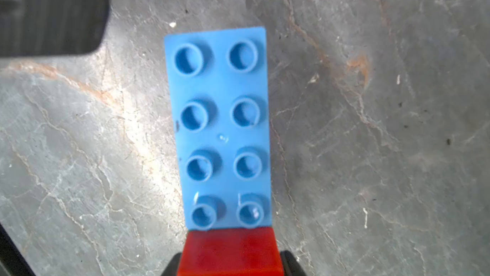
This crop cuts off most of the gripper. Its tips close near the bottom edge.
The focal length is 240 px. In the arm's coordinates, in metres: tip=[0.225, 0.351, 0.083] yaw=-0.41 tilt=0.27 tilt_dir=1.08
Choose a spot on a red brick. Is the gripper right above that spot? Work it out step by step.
Red brick: at (229, 262)
Where the gripper would land: (233, 264)
Gap right in the picture ≈ -0.002 m
Gap up in the picture ≈ 0.015 m
Picture right, in the arm's axes = (cos(yaw), sin(yaw)) = (cos(-0.41), sin(-0.41)) = (0.917, -0.399)
Picture up, in the arm's axes = (-sin(yaw), cos(yaw)) = (0.399, 0.917)
Move = gap right × picture right + gap up × picture up = -0.002 × (0.917, -0.399) + 0.015 × (0.399, 0.917) = (0.004, 0.015) m
Goal = tip + move = (0.225, 0.351) + (0.004, 0.015) = (0.229, 0.366) m
Distance to move = √(0.004² + 0.015²) = 0.016 m
Lined up (within 0.02 m)? 0.016 < 0.02, so yes
